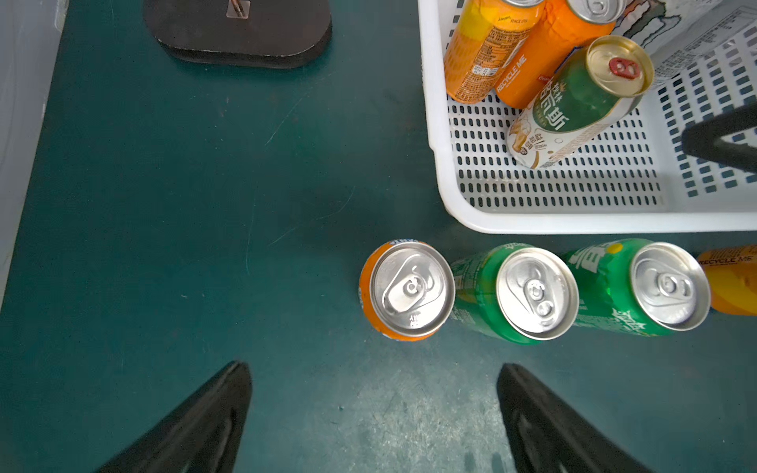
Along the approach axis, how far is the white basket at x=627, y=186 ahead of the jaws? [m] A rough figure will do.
The white basket at x=627, y=186: 0.24 m.
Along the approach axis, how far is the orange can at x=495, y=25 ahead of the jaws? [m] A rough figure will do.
The orange can at x=495, y=25: 0.21 m.
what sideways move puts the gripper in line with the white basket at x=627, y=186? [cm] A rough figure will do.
Roughly 30 cm right for the white basket at x=627, y=186.
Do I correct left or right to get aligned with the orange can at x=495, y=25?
Should be right.
